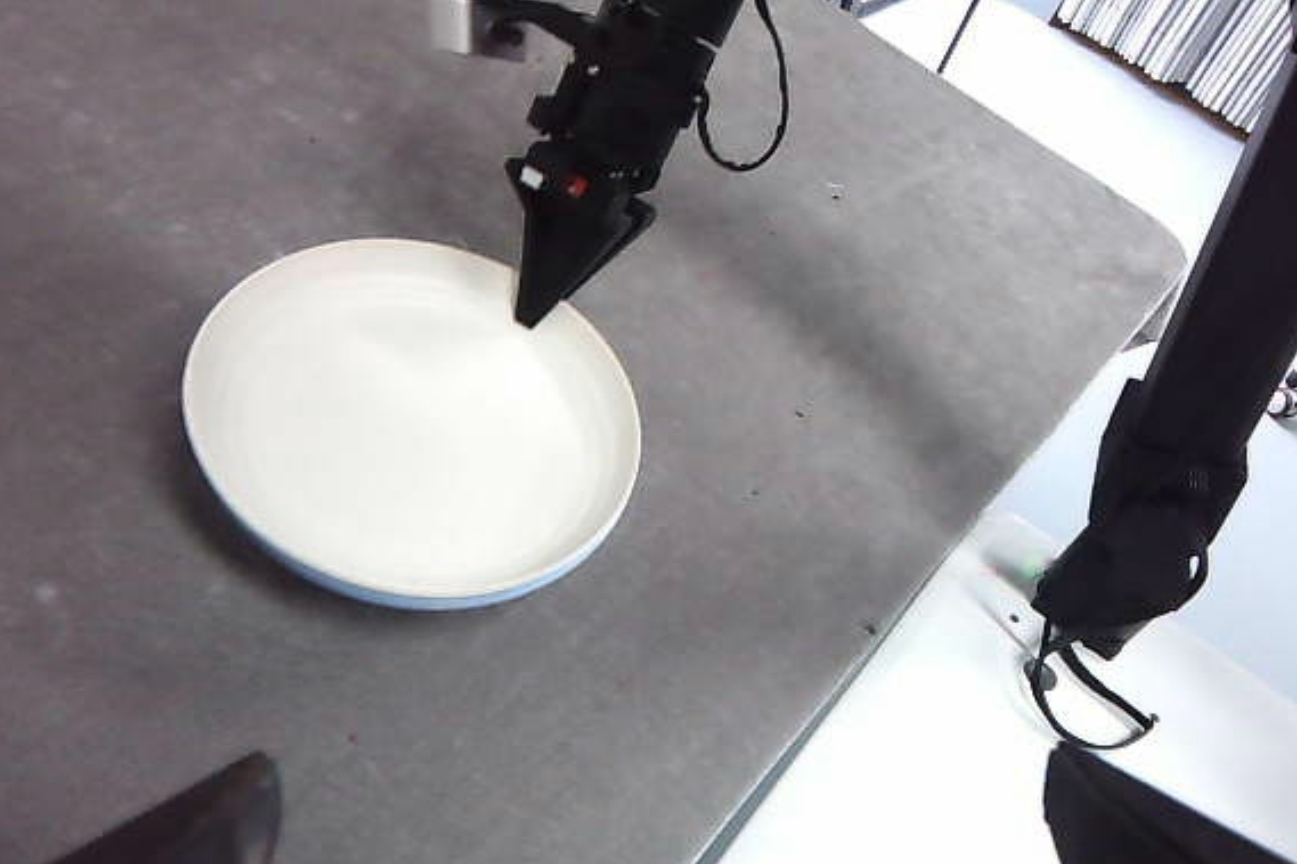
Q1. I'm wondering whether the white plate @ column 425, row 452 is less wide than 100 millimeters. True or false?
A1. False.

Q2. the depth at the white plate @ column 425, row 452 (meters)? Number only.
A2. 0.526

